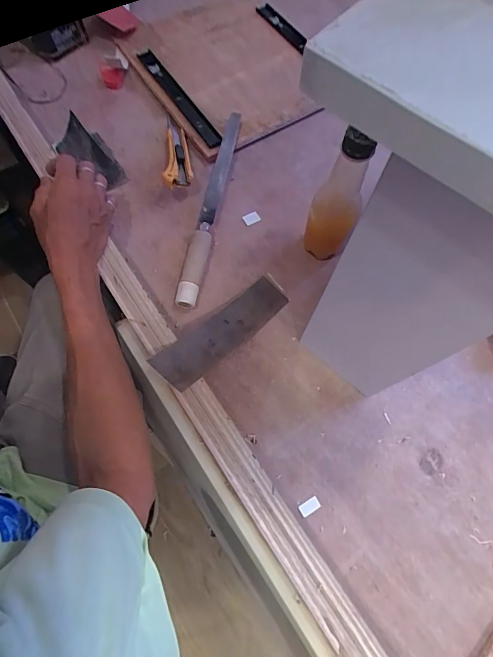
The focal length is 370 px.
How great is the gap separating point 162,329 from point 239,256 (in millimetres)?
166

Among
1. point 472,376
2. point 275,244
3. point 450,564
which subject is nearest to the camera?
point 450,564

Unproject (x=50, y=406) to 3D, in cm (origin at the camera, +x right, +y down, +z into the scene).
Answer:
(-23.9, 9.5, 44.9)

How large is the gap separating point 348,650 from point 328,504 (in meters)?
0.121

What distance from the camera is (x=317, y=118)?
0.614 meters

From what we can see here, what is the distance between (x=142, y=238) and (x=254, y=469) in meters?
0.339

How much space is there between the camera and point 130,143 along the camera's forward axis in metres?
0.579

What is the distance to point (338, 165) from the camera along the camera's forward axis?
369mm

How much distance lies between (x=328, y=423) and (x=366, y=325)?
15.7 centimetres

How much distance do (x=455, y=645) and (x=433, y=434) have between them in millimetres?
201

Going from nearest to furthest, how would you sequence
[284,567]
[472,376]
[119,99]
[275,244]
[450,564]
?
[284,567] < [450,564] < [472,376] < [275,244] < [119,99]

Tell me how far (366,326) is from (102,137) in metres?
0.512

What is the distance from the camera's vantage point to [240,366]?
1.498 feet

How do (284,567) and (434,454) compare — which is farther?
(434,454)

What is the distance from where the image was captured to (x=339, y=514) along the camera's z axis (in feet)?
1.316

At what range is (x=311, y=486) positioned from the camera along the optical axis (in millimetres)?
411

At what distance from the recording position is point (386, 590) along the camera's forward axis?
14.89 inches

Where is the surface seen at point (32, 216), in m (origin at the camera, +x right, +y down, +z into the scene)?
(-0.245, -0.128, 0.422)

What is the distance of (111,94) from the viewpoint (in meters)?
0.620

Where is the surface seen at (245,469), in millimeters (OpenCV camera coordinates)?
(-1, 144, 376)

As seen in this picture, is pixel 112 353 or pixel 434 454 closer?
pixel 112 353

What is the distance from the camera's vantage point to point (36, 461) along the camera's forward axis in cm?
42.3

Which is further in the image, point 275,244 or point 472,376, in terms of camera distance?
point 275,244
